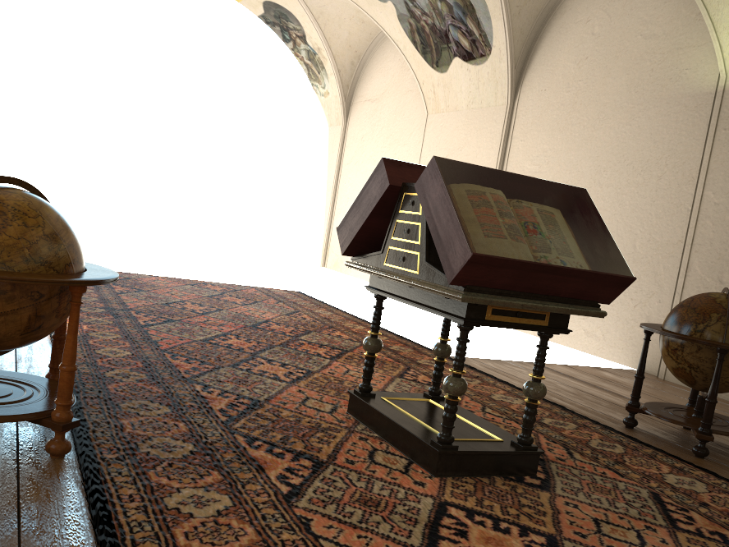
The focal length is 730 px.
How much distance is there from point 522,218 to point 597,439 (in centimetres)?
253

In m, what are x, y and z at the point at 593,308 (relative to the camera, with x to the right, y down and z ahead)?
(1.46, 0.22, 4.65)

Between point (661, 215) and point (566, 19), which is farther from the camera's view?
point (566, 19)

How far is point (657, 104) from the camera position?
36.2ft

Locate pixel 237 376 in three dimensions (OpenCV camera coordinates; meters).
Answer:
(-1.09, 0.89, 6.24)

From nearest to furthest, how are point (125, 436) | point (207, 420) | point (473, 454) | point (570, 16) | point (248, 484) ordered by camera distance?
point (248, 484) → point (125, 436) → point (473, 454) → point (207, 420) → point (570, 16)

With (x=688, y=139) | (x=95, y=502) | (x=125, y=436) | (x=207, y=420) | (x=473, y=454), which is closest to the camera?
(x=95, y=502)

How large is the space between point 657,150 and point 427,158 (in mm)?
6557

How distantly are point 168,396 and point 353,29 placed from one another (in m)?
16.0

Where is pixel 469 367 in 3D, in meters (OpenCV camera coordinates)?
(1.24, 1.10, 8.51)

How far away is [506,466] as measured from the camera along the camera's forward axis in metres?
4.69

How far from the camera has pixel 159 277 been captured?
12406 mm

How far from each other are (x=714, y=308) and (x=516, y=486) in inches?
115

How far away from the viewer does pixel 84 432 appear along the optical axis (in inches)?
167

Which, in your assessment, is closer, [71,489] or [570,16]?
[71,489]

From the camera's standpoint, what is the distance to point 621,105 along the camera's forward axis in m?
11.7

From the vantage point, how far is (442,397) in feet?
19.1

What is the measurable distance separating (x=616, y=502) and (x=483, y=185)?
2153 millimetres

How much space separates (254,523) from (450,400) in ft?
5.16

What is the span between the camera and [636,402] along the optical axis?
6782 mm

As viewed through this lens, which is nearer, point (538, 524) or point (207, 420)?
point (538, 524)

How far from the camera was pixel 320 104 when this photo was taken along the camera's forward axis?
879 inches

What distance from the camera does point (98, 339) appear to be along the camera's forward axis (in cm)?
679
